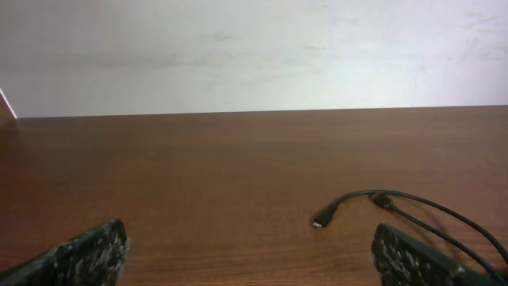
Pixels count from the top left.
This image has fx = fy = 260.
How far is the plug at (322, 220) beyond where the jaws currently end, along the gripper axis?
The plug at (322, 220): 0.177 m.
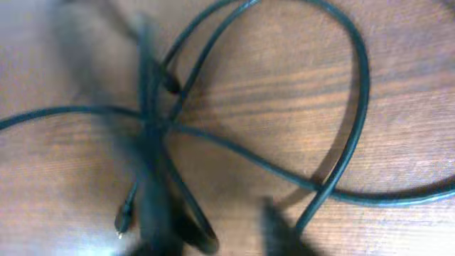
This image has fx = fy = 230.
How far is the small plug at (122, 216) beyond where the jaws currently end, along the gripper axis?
The small plug at (122, 216): 0.071 m.
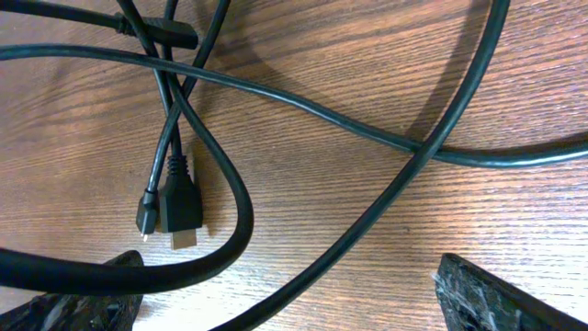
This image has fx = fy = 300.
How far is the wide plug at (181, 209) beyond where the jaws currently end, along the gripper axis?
The wide plug at (181, 209): 0.068 m.
